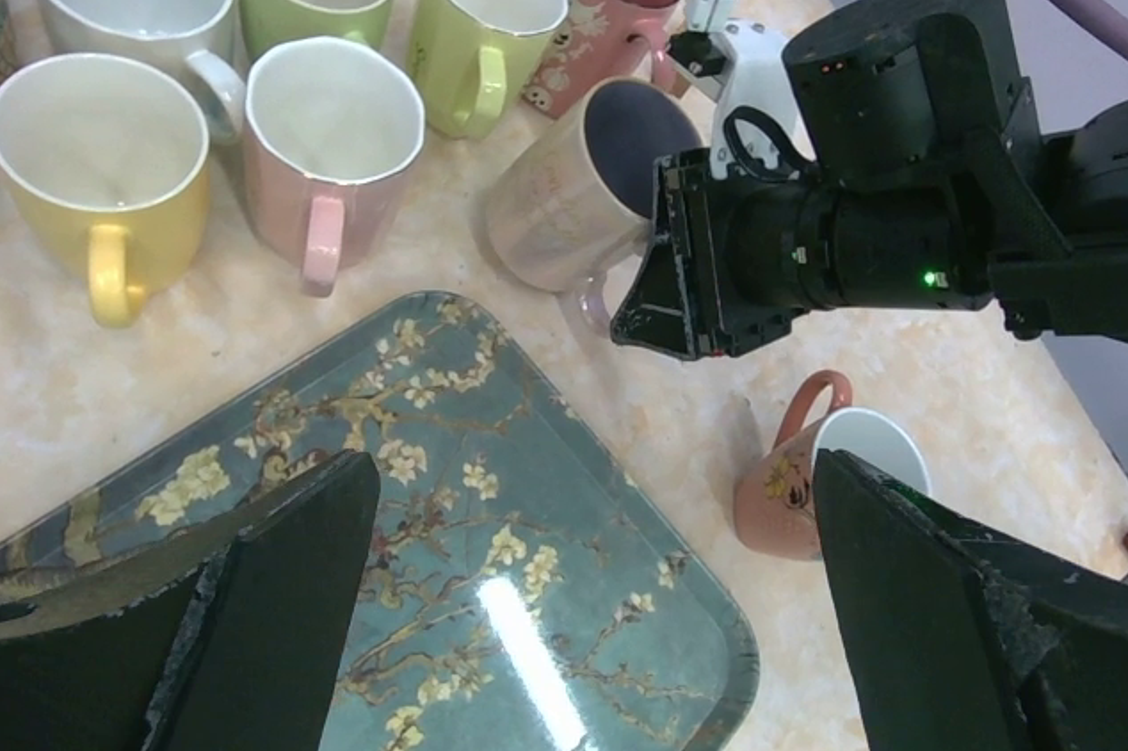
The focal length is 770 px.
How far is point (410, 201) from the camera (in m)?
0.49
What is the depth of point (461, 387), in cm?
45.0
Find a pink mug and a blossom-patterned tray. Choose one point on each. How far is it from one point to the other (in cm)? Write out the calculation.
Pink mug: pixel (331, 98), depth ~ 39.3 cm
Blossom-patterned tray: pixel (550, 662), depth ~ 41.0 cm
Gap in the image plane ~ 31.6 cm
Depth gap = 41.0 - 39.3 = 1.7 cm
Straight-line distance = sqrt(gap in the image plane**2 + depth gap**2) = sqrt(31.6**2 + 1.7**2) = 31.6 cm
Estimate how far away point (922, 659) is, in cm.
10.1
